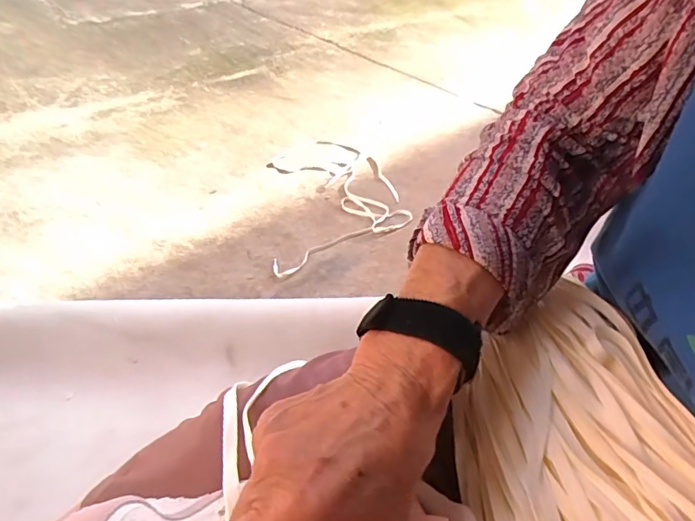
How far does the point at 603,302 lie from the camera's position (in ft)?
1.062

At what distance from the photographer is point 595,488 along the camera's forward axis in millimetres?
254

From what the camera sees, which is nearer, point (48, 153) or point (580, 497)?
point (580, 497)

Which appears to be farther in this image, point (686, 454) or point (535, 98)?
point (535, 98)

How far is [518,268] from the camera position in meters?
0.274

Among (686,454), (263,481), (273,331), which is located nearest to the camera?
(263,481)

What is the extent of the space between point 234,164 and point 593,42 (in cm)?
122.8

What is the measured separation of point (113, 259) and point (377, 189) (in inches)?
24.52

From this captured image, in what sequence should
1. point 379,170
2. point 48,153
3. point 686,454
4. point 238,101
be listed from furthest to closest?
point 238,101
point 48,153
point 379,170
point 686,454

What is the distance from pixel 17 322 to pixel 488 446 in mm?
844

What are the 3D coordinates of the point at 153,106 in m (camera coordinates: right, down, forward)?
(-0.713, -0.572, 1.831)

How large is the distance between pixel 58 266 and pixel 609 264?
3.687 ft

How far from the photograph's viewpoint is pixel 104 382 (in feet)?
2.599

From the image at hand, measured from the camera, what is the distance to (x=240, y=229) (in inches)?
44.50

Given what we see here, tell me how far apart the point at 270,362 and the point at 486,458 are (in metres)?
0.539

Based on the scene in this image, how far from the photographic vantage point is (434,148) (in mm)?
1416

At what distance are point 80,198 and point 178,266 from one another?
16.97 inches

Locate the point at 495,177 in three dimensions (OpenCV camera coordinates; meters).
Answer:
(0.088, -0.049, 0.285)

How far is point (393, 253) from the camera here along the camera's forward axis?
1029 mm

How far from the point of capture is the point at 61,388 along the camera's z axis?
78.2 cm

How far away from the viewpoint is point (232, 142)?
1501 millimetres

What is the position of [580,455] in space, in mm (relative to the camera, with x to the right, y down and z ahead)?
(128, 107, 267)

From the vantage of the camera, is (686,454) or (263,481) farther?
(686,454)
